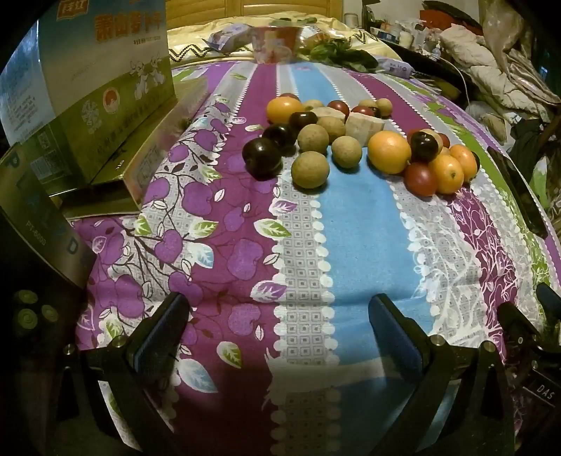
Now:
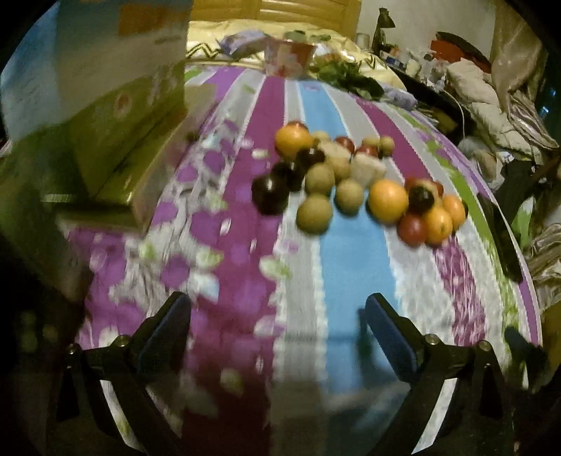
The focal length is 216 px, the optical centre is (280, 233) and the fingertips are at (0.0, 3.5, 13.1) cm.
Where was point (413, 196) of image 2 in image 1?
[415, 144]
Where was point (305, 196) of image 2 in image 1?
[299, 155]
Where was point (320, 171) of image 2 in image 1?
[312, 130]
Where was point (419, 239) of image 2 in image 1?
[430, 189]
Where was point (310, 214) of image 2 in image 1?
[304, 168]
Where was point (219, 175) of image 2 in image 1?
[211, 150]
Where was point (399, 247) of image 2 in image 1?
[408, 199]
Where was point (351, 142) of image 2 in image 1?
[344, 105]
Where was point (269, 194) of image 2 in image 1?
[260, 156]
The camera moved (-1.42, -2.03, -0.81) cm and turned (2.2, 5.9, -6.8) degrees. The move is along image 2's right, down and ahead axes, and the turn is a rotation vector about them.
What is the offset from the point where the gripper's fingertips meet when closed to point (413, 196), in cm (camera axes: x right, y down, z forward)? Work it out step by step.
In image 1: (415, 144)
Lens distortion: too large to triangulate
Depth ≈ 15.2 cm
Right of the camera ≈ 11.0 cm
Down from the camera ≈ -3.1 cm
Offset = (right, down, depth) - fingertips = (11.0, -3.1, 15.2) - (0.0, 3.5, 13.1) = (11.0, -6.6, 2.1) cm
If I closed now, would that point be between the fingertips? no
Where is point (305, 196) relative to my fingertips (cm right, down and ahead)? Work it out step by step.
In image 1: (299, 155)
Lens distortion: small
Without the rotation = (299, 155) rotated by (-2.2, -5.9, 6.8) degrees = (285, 166)
Parallax in y = 166 - 196 = -30 px
Pixels from centre = 166 - 233 = -67 px
Depth = (focal length · move down - pixels from centre · move ahead) / parallax = (216 · (-2.03) - (-67) · (-0.81)) / (-30) = (-438.48 - 54.27) / (-30) = -492.75 / (-30) = 16.4 cm
Right of the camera = (x - centre x) · depth / focal length = (305 - 280) · 16.4 / 216 = 1.9 cm
Down from the camera = (y - centre y) · depth / focal length = (196 - 233) · 16.4 / 216 = -2.8 cm
Offset = (right, down, depth) - fingertips = (1.9, -2.8, 16.4) - (0.0, 3.5, 13.1) = (1.9, -6.3, 3.3) cm
If I closed now, would that point be between the fingertips? no
